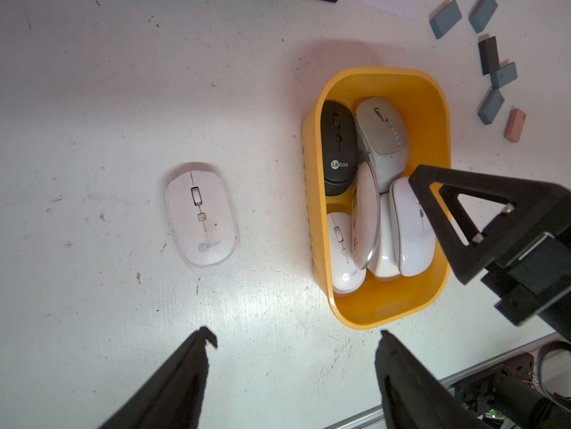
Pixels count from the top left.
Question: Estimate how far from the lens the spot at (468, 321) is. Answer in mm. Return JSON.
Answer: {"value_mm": 402}

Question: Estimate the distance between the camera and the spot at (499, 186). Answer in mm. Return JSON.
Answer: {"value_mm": 144}

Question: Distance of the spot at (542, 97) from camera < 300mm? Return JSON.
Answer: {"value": false}

